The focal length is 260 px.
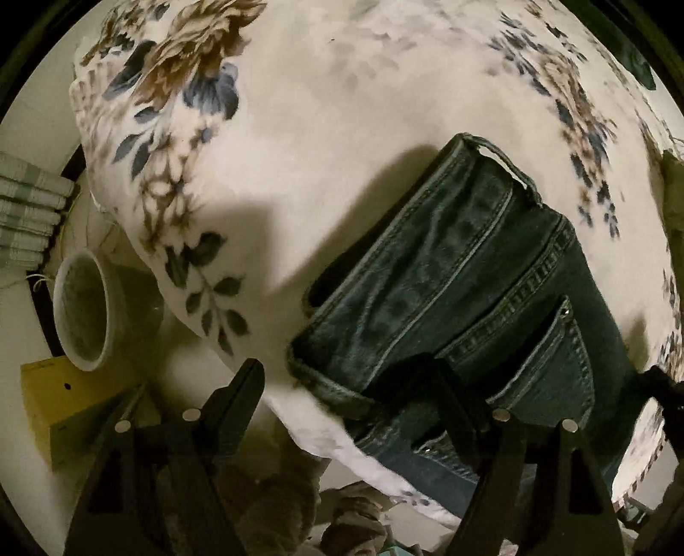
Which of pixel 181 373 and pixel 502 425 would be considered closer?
pixel 502 425

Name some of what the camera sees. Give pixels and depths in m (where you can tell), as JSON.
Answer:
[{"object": "yellow box", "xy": [60, 402]}, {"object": "frayed hem", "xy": [325, 385], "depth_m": 0.094}, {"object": "stitched back pocket", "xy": [552, 368]}, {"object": "pale round pot", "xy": [86, 308]}, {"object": "cream floral blanket", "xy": [325, 128], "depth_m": 0.110}]

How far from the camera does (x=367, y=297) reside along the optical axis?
0.303 ft

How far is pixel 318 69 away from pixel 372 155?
0.213 ft

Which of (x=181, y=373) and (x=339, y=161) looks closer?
(x=339, y=161)

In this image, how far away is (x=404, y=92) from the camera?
10.7 cm

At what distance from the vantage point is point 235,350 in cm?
12.1

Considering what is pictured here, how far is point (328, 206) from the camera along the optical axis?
0.11 meters

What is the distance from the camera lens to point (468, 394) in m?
0.08

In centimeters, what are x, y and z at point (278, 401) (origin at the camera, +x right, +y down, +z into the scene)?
(-3.4, 5.6, 12.1)

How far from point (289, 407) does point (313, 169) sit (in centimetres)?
11.6

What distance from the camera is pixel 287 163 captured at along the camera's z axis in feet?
0.36

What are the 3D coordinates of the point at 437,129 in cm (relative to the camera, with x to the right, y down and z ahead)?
(4.7, -8.2, 10.9)

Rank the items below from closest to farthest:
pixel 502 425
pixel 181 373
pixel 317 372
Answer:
pixel 502 425 → pixel 317 372 → pixel 181 373

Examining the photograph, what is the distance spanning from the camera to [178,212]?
0.363 feet

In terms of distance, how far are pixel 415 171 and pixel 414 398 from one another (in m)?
0.10

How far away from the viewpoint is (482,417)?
6.7 cm

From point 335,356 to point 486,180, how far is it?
0.299ft
